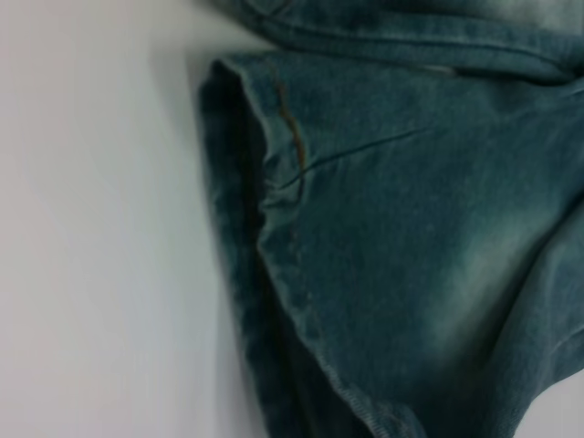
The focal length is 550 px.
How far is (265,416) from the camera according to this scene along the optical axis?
17.2cm

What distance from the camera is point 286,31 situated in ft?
0.570

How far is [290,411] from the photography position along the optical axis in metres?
0.177

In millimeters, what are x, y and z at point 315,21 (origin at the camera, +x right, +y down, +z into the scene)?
(9, -64, 177)

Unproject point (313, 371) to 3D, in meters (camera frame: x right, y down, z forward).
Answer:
(0.009, 0.049, 0.181)

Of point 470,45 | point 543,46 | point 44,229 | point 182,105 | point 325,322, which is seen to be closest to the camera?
point 44,229

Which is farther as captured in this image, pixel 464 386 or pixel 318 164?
pixel 464 386

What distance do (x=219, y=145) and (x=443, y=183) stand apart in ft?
0.351

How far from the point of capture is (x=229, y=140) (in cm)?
16.4

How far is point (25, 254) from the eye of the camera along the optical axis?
13.3cm

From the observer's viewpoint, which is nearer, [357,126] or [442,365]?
[357,126]

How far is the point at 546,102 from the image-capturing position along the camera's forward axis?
254 millimetres

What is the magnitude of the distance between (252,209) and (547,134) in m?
0.173

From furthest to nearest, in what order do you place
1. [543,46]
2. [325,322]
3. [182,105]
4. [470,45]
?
1. [543,46]
2. [470,45]
3. [325,322]
4. [182,105]

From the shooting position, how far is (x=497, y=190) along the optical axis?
25.5 centimetres

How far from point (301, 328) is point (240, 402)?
0.095 ft

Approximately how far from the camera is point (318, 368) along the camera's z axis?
0.595 ft

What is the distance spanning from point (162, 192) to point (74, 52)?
0.138 feet

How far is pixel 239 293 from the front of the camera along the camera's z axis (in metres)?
0.168

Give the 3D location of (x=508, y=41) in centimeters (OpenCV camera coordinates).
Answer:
(9.4, -7.6, 23.6)

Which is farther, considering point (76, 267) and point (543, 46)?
point (543, 46)

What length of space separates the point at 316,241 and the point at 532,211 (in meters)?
0.145

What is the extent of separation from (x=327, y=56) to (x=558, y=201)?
0.175 meters
